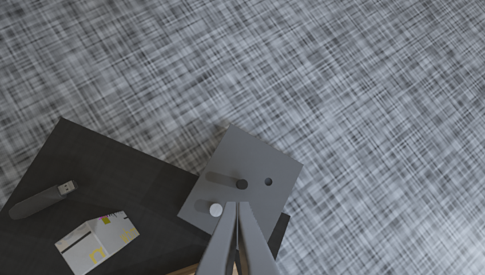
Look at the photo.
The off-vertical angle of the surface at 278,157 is 90 deg.
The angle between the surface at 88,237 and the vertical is 90 deg.
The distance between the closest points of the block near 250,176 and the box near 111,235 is 1.6 in.
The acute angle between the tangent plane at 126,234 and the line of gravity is 0 deg.
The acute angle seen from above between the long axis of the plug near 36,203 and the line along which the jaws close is 29 deg.
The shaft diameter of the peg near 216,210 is 0.4 in.
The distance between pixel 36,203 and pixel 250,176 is 7.4 in.
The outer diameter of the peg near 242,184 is 0.4 in.
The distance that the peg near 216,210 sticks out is 0.3 in.
